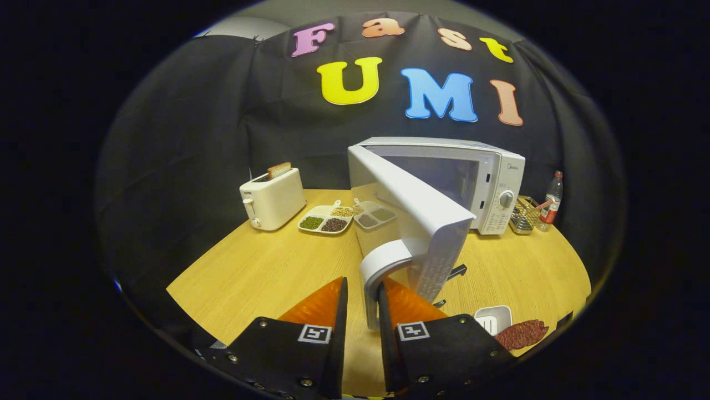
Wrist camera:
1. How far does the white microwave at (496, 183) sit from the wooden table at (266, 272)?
~562mm
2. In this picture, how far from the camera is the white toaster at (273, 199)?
~483mm
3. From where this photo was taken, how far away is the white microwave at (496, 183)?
~317mm
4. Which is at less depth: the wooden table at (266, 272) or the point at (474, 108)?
the wooden table at (266, 272)
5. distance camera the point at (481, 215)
~387mm
